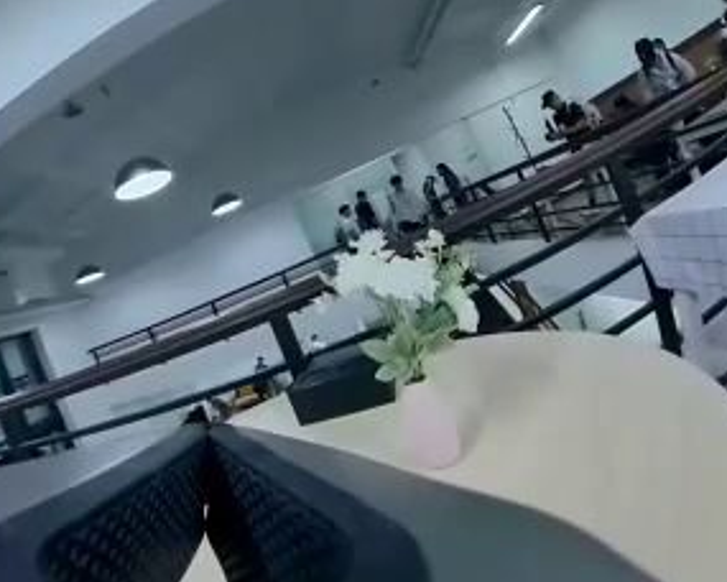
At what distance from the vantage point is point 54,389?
1150 millimetres

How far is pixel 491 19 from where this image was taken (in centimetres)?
439.8

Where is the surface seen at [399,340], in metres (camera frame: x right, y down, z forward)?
(0.045, 0.062, 0.507)

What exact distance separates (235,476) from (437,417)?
444 mm

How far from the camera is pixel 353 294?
1.732 feet

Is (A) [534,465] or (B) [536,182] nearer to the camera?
(A) [534,465]

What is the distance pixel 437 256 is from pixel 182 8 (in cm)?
134.4

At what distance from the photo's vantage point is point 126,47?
1.088 m

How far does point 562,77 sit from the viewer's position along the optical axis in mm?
4685

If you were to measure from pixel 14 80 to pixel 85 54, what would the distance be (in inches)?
13.13

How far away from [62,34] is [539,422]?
1762 millimetres

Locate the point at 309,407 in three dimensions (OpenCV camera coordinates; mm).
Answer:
(-99, 235, 782)

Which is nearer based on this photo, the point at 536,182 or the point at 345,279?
the point at 345,279

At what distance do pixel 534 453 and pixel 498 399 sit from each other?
0.155 meters

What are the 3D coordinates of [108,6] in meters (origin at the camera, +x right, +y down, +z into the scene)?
(-0.849, -1.040, 0.941)

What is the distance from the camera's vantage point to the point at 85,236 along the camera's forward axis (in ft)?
12.360

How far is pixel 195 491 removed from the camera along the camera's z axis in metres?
0.096

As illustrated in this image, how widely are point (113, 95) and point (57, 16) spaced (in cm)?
198.1

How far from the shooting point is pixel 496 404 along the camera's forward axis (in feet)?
2.056

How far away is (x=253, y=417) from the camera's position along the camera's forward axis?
900 mm
